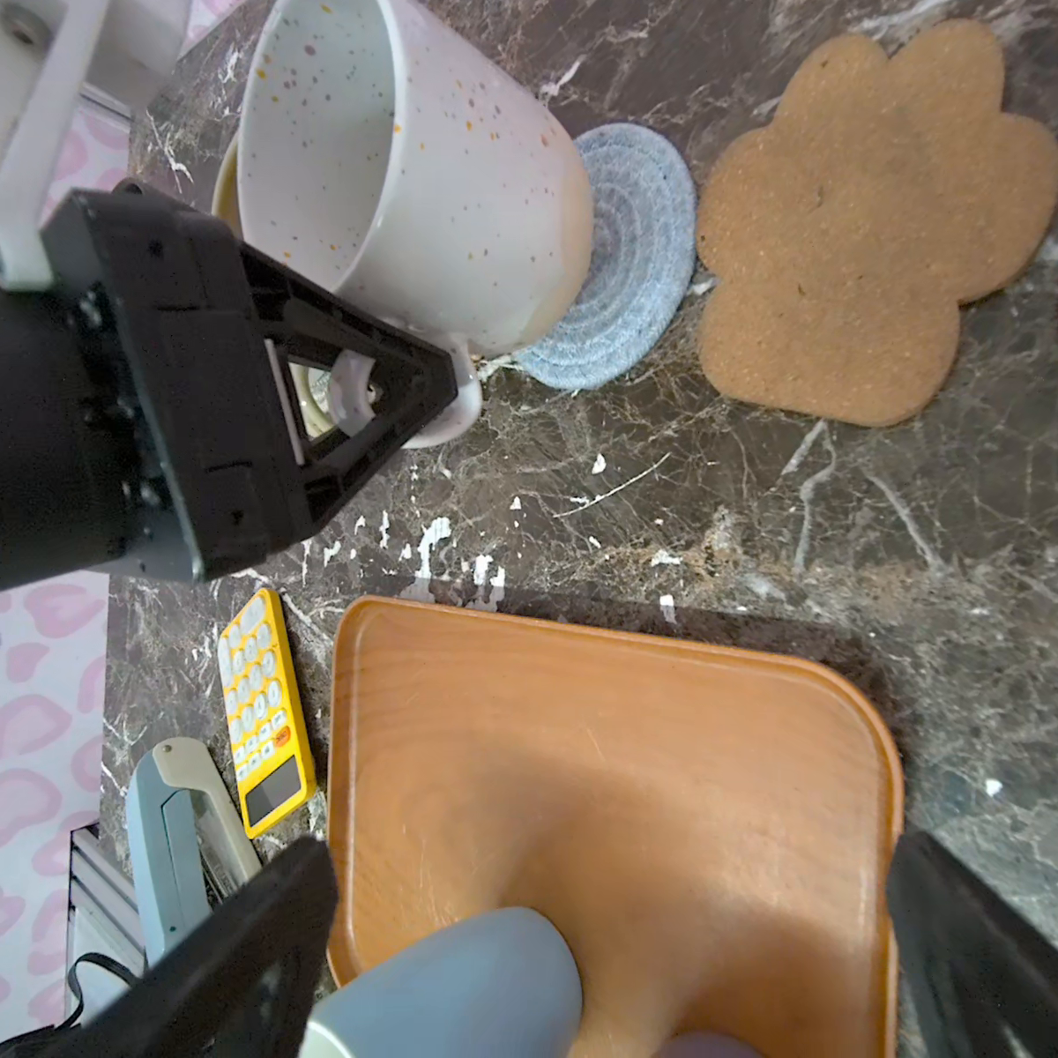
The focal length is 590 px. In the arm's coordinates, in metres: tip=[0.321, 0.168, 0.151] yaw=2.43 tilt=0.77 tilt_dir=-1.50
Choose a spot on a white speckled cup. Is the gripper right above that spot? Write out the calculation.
White speckled cup: pixel (409, 170)
Spot straight below the gripper: (823, 700)
Error right in the image ≈ -0.069 m
Error up in the image ≈ 0.140 m
Image right, in the arm's axes = (cos(yaw), sin(yaw)) = (cos(2.43), sin(2.43)) = (-0.757, 0.653)
Image up, in the arm's axes = (-sin(yaw), cos(yaw)) = (-0.653, -0.757)
Move = error right · image right + error up · image up = -0.069 · (-0.757, 0.653) + 0.140 · (-0.653, -0.757) = (-0.039, -0.151) m
New position = tip + move = (0.321, 0.168) + (-0.039, -0.151) = (0.282, 0.017) m
Length of the move = √((-0.039)² + (-0.151)²) = 0.156 m
Lined up (within 0.02 m)? 0.156 ≥ 0.02, so no
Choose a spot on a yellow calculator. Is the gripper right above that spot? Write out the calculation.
Yellow calculator: pixel (256, 666)
Spot straight below the gripper: (823, 700)
Error right in the image ≈ -0.375 m
Error up in the image ≈ -0.021 m, ignoring height (the point only appears above the landing spot because of the viewpoint)
Image right, in the arm's axes = (cos(yaw), sin(yaw)) = (cos(2.43), sin(2.43)) = (-0.757, 0.653)
Image up, in the arm's axes = (-sin(yaw), cos(yaw)) = (-0.653, -0.757)
Move = error right · image right + error up · image up = -0.375 · (-0.757, 0.653) + (-0.021) · (-0.653, -0.757) = (0.298, -0.229) m
New position = tip + move = (0.321, 0.168) + (0.298, -0.229) = (0.619, -0.061) m
Length of the move = √(0.298² + (-0.229)²) = 0.376 m
Lined up (within 0.02 m)? 0.376 ≥ 0.02, so no
